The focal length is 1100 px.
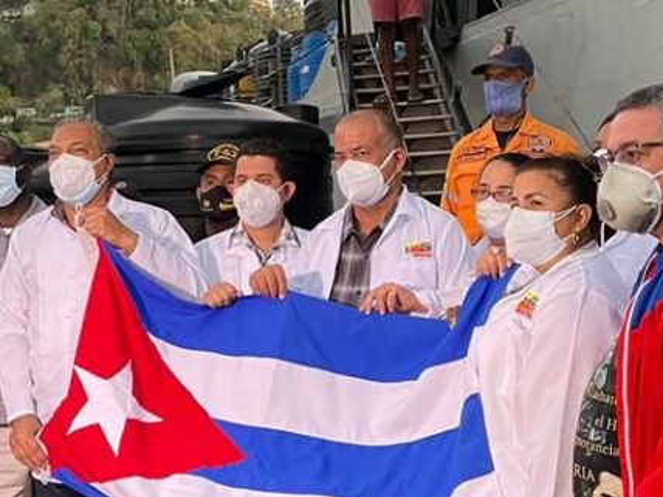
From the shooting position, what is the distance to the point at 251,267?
3968 mm

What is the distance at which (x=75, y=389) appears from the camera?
3645mm

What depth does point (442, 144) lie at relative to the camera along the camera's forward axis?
356 inches

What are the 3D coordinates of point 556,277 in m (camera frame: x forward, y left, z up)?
(2.64, -0.54, -0.07)

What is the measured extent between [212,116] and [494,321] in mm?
3944

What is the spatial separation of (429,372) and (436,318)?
217mm

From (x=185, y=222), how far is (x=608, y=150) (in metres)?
3.89

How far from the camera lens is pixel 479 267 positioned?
10.7 feet

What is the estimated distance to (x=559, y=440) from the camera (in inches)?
101

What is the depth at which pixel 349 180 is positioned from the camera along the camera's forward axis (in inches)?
146

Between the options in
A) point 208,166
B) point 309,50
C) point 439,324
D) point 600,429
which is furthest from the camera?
point 309,50

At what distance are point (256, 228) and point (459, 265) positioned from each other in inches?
29.2

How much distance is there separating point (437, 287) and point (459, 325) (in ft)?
1.40

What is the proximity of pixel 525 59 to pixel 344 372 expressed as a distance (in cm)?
196

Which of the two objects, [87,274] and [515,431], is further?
[87,274]

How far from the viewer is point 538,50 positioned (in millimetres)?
7795

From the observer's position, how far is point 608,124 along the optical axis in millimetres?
2673

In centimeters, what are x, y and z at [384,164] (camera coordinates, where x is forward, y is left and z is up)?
(372, -18, 28)

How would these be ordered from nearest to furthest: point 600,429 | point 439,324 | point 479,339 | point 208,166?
point 600,429 → point 479,339 → point 439,324 → point 208,166

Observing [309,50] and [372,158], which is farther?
[309,50]

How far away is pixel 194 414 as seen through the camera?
3650mm

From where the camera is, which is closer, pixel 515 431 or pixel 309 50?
pixel 515 431

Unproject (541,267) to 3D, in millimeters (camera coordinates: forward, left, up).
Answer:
(2763, -523, -48)
